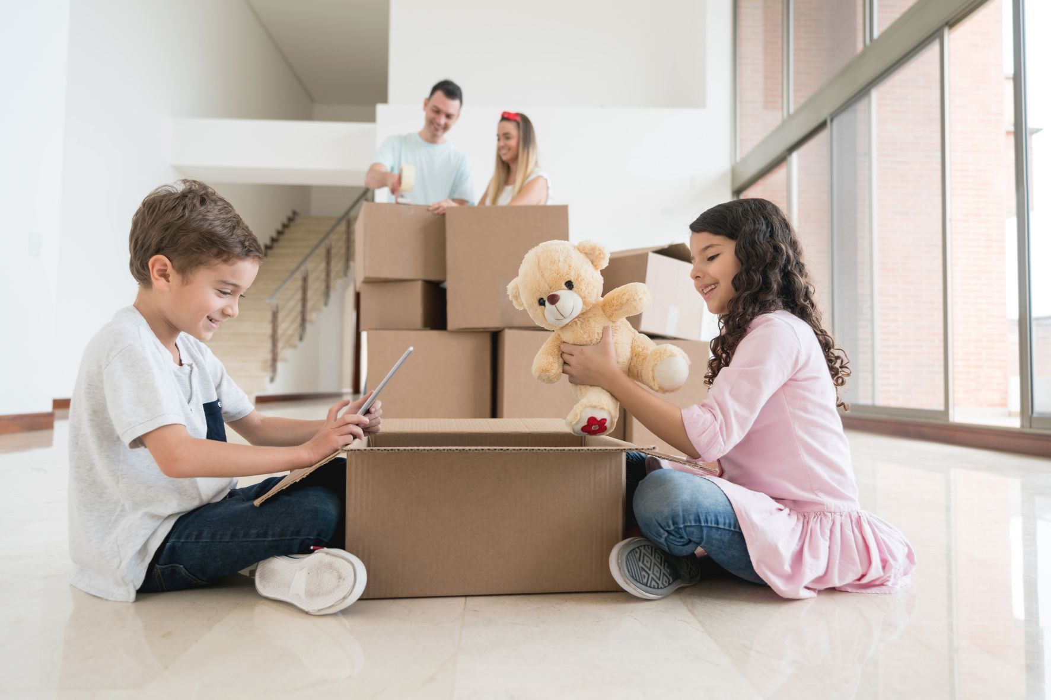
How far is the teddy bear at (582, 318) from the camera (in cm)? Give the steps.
Opposite edges: (521, 263), (617, 418)
Actual size: about 28.9 cm
Size in the image = sqrt((617 - 521)^2 + (418 - 263)^2) = 182 px
Focal length: about 740 px
Depth = focal length * actual size / size in the image = 740 * 28.9 / 182 = 117.5 cm
